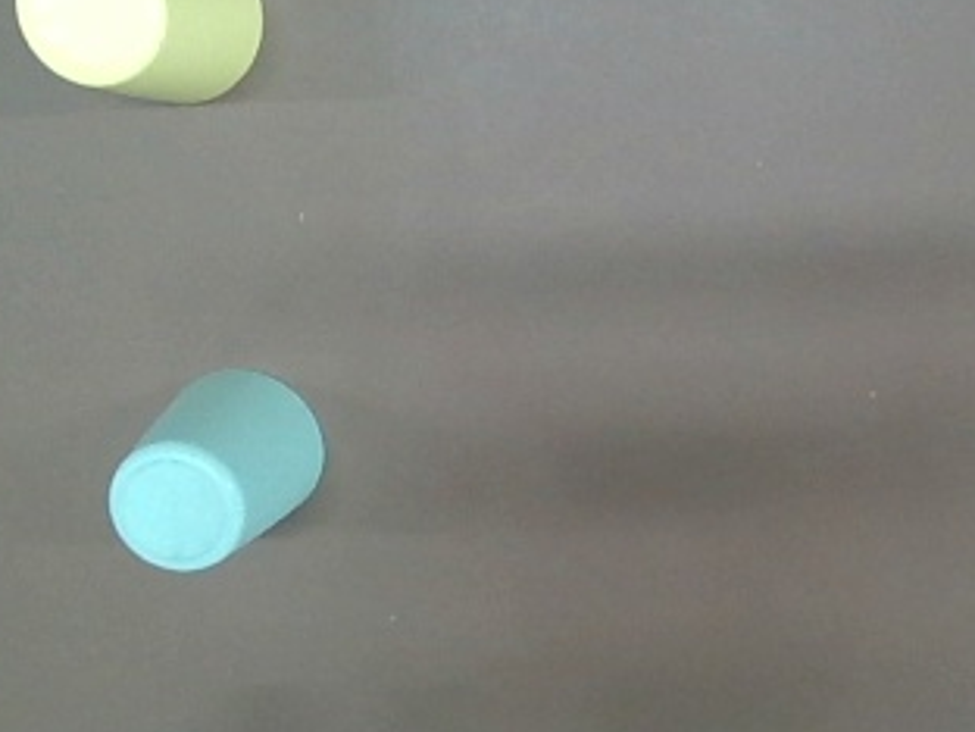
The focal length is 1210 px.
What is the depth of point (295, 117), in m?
0.535
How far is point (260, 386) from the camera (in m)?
0.552
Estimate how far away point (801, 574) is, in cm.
58.0
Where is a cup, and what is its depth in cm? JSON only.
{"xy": [232, 455], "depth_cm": 49.4}
